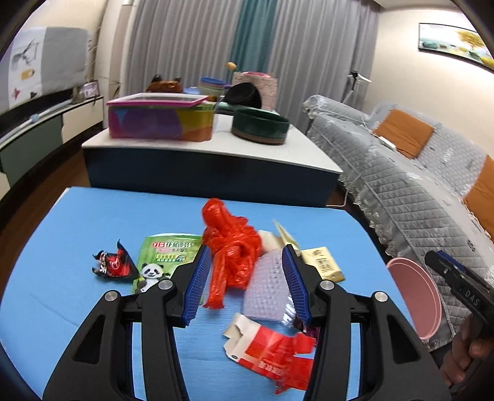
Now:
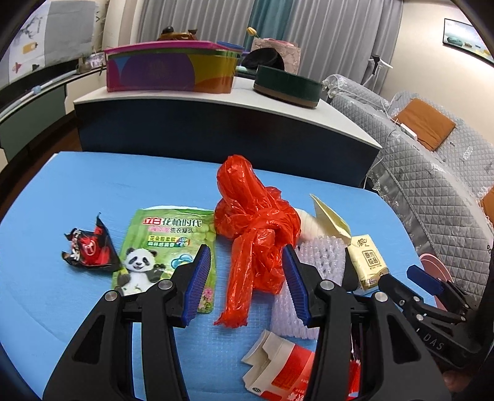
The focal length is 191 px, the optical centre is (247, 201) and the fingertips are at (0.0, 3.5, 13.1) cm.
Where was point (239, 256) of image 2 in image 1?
[217, 263]
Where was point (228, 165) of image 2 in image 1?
[208, 205]
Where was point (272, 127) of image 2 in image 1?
[245, 166]
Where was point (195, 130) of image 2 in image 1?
[184, 172]
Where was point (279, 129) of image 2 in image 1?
[251, 168]
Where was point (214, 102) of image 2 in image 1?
[197, 151]
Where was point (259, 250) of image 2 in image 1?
[229, 259]
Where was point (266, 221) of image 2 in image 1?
[233, 241]
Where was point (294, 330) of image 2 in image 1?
[260, 313]
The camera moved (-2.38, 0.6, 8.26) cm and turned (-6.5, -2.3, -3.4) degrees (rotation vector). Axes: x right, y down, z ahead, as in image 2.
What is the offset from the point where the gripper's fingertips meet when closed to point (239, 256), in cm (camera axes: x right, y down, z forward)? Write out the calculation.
Match in image 1: (217, 263)
Lens distortion: too large to triangulate
Depth by eye: about 13.0 cm
Right of the camera: about -0.5 cm
Down from the camera: about 3.9 cm
Offset = (right, down, depth) - fingertips = (-0.5, 3.9, 13.0) - (0.0, 3.5, 13.1) = (-0.5, 0.4, -0.1) cm
Between the fingers? yes
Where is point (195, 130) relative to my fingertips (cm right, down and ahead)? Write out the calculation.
Match in image 1: (184, 172)
Lens distortion: too large to triangulate
Depth by eye: about 26.6 cm
Right of the camera: about -7.8 cm
Down from the camera: about -10.7 cm
Offset = (right, down, depth) - fingertips = (-7.8, -10.7, 26.6) - (0.0, 3.5, 13.1) = (-7.8, -14.2, 13.5) cm
Between the fingers? no
